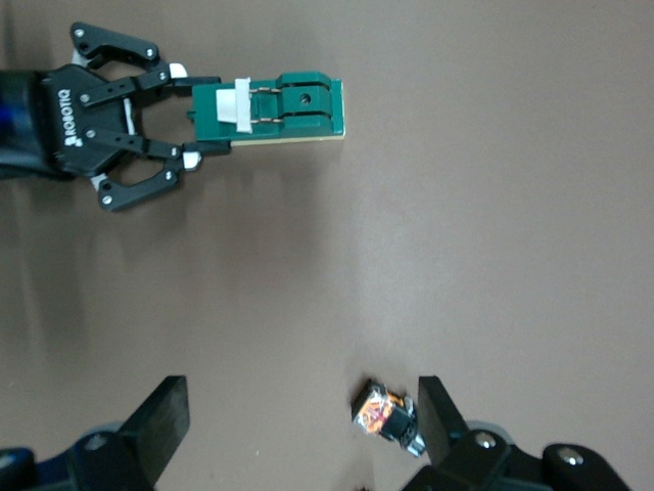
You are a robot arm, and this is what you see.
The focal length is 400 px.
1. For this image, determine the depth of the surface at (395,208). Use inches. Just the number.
13.7
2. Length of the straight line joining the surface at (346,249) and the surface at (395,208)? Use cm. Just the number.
5.6
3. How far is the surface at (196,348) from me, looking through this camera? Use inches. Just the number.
14.0
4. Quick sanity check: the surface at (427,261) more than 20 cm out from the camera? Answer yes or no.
Yes.
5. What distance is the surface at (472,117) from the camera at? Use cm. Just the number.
34.1
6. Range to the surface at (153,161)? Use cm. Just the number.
34.2
